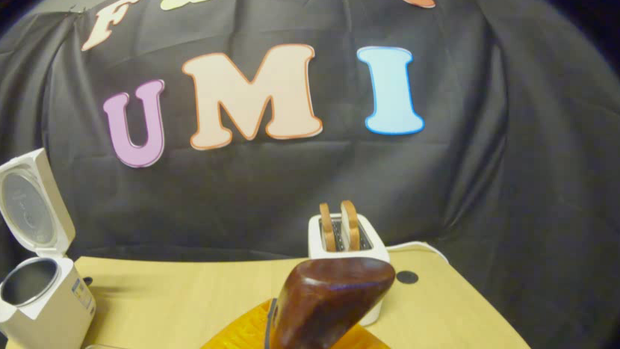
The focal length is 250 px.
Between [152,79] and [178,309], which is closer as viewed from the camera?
[178,309]

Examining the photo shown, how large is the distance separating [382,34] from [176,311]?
3.334 feet

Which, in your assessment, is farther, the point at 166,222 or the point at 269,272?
the point at 166,222

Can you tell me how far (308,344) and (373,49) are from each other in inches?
30.50

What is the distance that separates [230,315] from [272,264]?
0.716 ft

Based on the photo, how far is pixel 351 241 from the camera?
0.407m

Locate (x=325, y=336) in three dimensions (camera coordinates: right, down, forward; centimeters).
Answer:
(0.6, 5.9, 6.1)

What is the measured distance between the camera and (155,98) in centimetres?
60.3

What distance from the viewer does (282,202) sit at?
70.7cm

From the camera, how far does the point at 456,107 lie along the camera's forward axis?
2.054 ft

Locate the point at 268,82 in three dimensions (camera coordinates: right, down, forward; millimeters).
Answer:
(-111, -298, 627)

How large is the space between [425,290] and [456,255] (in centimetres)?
35.0

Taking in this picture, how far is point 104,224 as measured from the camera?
2.102ft

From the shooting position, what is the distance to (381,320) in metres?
0.371

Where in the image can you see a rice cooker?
(41,304)

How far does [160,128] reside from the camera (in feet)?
2.060

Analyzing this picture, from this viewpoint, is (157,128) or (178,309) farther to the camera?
(157,128)

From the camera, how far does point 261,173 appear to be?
2.242ft
